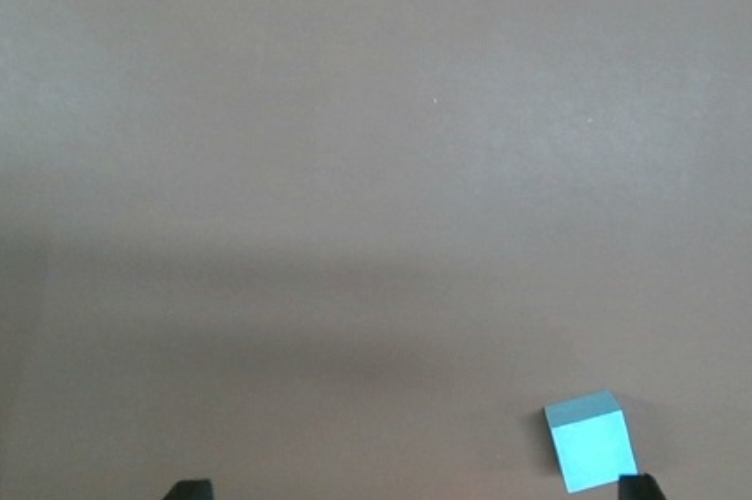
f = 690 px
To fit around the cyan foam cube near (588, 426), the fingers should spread 6.2 centimetres.
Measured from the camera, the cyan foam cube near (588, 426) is 56.9 centimetres away.
